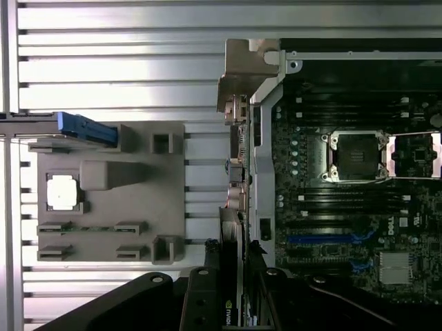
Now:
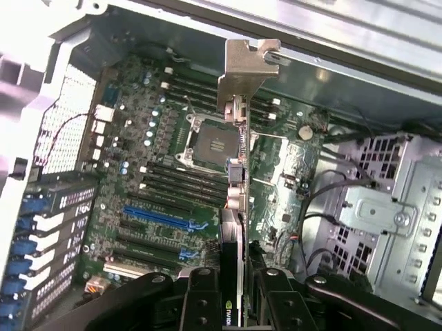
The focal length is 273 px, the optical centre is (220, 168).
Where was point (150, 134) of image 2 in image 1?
[296, 163]
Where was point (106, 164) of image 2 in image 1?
hidden
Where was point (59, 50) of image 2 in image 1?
[261, 113]
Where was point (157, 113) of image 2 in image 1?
[296, 142]
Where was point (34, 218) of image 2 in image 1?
hidden
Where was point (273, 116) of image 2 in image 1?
[406, 115]
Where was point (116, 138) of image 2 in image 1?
hidden
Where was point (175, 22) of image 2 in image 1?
[366, 59]
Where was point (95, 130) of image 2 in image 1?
hidden
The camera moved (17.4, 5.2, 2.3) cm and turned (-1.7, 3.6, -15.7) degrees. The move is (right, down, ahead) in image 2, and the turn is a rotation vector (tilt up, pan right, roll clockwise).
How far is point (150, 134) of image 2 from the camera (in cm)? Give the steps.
Match in image 1: (296, 163)
Lens distortion: small
With the camera's turn undone = (296, 163) rotated by (1.7, -3.6, 15.7) degrees = (278, 173)
Parallax in x = 278 − 150 = 128 px
Pixels from centre = 278 − 220 = 58 px
Depth = (focal length × move right − pixels from centre × move ahead) ÷ parallax = (273 × 17.4 − 58 × 2.3) ÷ 128 = (4750.2 − 133.4) ÷ 128 = 4616.8 ÷ 128 = 36.1 cm
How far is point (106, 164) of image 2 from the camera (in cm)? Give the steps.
Match in image 1: hidden, so can't triangulate
Depth by eye ≈ 35.7 cm
